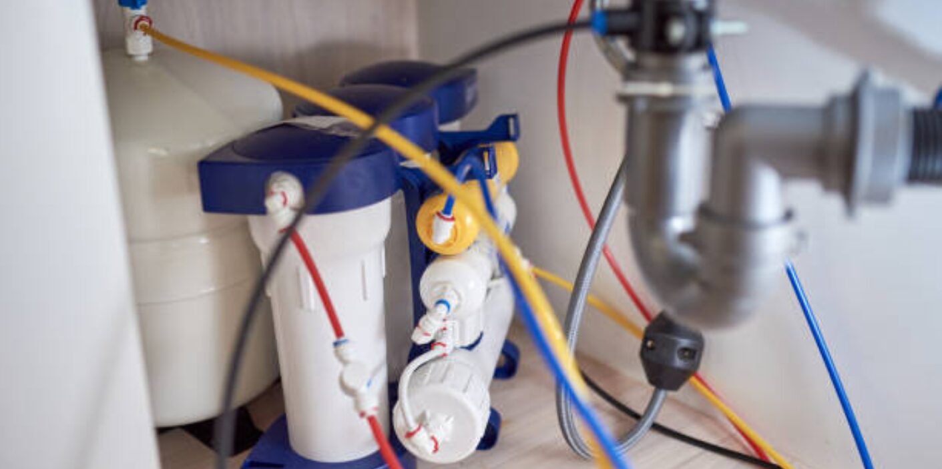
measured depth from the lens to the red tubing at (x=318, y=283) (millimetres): 1005
